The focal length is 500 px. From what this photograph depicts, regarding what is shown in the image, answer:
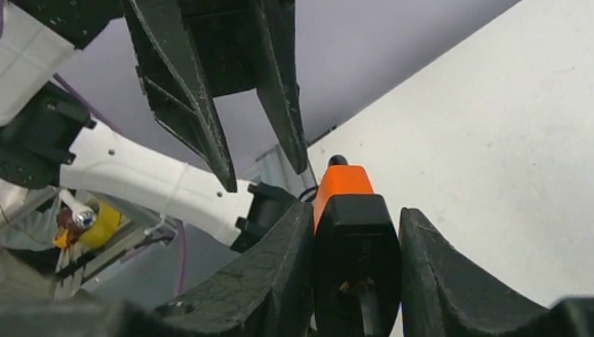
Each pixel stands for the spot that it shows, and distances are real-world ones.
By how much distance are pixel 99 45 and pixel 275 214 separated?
370mm

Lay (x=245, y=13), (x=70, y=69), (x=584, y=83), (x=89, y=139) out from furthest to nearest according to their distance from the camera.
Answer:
(x=70, y=69)
(x=584, y=83)
(x=89, y=139)
(x=245, y=13)

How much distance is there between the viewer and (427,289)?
0.085m

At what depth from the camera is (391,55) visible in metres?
0.831

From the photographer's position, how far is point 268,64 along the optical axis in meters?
0.248

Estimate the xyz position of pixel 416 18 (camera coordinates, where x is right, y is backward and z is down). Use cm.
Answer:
(19.7, -79.7, -24.7)

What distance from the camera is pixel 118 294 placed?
0.925 meters

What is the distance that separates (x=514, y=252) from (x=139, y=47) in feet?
1.436

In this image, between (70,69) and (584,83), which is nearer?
(584,83)

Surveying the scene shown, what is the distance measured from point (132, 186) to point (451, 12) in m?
0.570

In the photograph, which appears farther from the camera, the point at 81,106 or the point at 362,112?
the point at 362,112

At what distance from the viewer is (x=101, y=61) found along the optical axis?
74.9 centimetres

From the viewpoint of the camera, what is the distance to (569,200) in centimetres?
51.2

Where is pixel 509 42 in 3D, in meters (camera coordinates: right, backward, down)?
(0.323, -0.714, -0.191)

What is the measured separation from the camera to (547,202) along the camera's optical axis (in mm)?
527

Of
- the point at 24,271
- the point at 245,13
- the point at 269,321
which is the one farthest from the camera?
the point at 24,271

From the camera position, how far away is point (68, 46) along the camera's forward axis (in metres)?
0.386

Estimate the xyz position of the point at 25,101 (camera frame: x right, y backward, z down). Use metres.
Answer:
(-0.236, -0.472, -0.060)

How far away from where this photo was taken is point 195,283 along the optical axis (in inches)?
32.34

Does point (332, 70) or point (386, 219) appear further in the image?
point (332, 70)

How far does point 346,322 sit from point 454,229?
48.5 cm

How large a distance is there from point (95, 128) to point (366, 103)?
1.579ft

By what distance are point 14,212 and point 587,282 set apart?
4.538 feet
